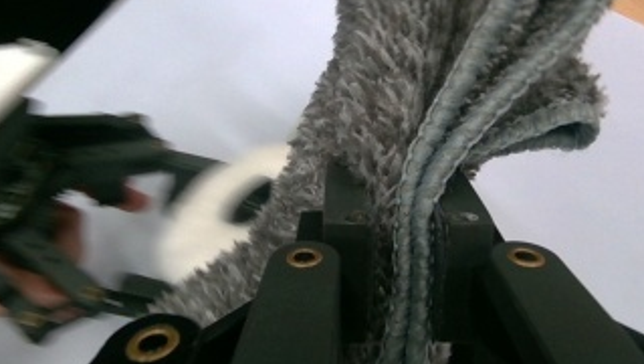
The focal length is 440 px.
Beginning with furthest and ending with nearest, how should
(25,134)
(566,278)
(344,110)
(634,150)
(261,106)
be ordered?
(261,106)
(634,150)
(25,134)
(344,110)
(566,278)

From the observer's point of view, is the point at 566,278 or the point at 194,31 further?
the point at 194,31

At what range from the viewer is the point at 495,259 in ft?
0.23

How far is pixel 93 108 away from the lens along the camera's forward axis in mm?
399

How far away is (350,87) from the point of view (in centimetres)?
9.0

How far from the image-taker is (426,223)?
79mm

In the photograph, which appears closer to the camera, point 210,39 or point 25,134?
point 25,134

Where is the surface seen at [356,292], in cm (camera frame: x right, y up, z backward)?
(0.6, -1.9, -7.8)

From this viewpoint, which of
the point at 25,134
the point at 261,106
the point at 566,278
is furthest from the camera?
the point at 261,106

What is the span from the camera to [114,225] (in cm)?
35.4

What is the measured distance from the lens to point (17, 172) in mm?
203

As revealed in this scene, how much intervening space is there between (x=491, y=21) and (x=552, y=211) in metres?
0.21

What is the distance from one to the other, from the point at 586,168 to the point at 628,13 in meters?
0.13

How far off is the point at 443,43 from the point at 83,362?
1.127 ft

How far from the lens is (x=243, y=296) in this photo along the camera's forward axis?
10.4 cm

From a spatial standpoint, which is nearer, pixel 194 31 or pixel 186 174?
pixel 186 174

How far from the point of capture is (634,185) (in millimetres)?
243

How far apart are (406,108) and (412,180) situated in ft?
0.05

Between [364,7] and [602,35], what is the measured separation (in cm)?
26.9

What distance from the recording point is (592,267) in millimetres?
239

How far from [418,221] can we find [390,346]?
0.02 metres

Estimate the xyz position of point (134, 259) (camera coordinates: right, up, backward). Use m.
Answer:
(-0.138, -0.057, -0.338)

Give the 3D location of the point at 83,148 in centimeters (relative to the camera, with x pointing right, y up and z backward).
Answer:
(-12.1, 1.7, -23.1)
